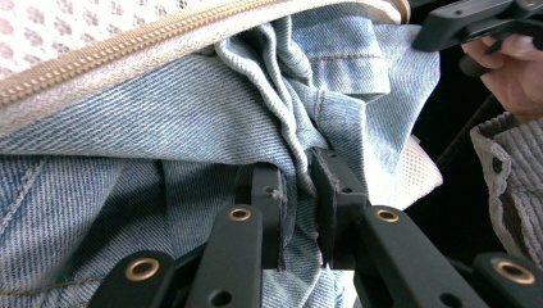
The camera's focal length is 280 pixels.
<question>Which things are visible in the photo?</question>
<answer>Denim fabric, a zippered item with a paw-print pattern, black gripper jaws, a hand and a ribbed sleeve</answer>
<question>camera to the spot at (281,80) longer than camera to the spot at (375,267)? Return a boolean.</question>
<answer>true</answer>
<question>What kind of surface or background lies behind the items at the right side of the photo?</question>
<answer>The background at the right side is very dark, almost black.</answer>
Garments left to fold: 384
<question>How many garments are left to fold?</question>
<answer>There are 384 garments left to fold.</answer>
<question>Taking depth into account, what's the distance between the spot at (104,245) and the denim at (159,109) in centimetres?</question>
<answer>6 centimeters</answer>
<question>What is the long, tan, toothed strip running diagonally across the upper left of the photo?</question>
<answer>A zipper</answer>
